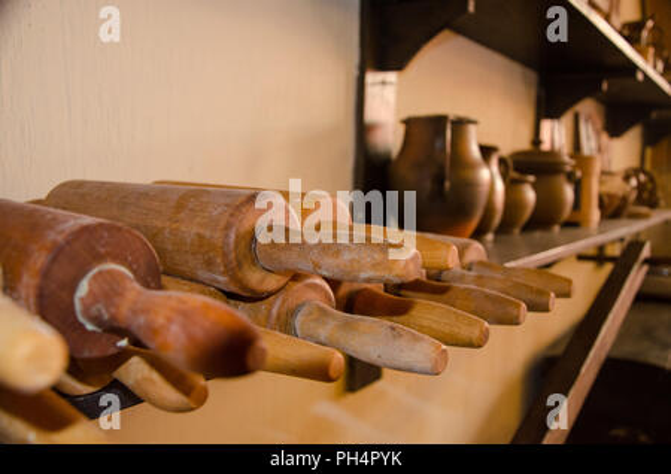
Query: Find which of the surface at (0, 167) and the light wood rolling pin at (224, 237) lies farther from the camera. Reply in plain English.
Result: The surface at (0, 167) lies farther out.
Query: which is nearer, the surface at (35, 362) or the surface at (282, 321)
Reply in plain English.
Result: The closer one is the surface at (35, 362).
Query: camera to the surface at (39, 364) distance pls
Reply in plain English.
Result: About 44.9 centimetres from the camera.
